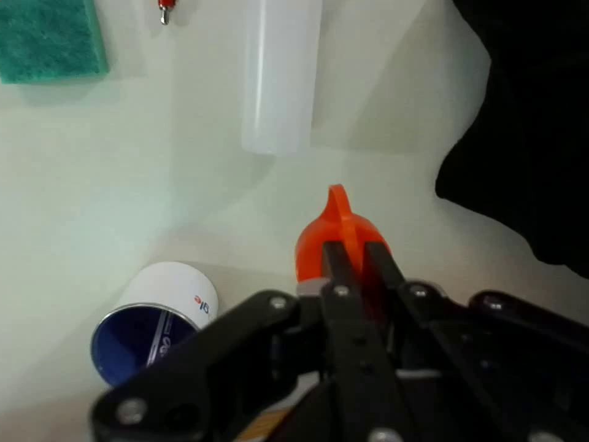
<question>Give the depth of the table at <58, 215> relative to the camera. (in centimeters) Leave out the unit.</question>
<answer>40.7</answer>
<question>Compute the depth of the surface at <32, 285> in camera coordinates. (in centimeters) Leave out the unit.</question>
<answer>43.3</answer>
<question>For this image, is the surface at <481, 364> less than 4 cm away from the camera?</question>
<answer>no</answer>
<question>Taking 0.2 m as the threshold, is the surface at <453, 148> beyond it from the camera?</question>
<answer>yes</answer>
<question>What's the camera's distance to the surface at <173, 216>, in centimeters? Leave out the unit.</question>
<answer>41.1</answer>
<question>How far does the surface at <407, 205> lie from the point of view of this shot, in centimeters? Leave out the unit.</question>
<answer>41.5</answer>
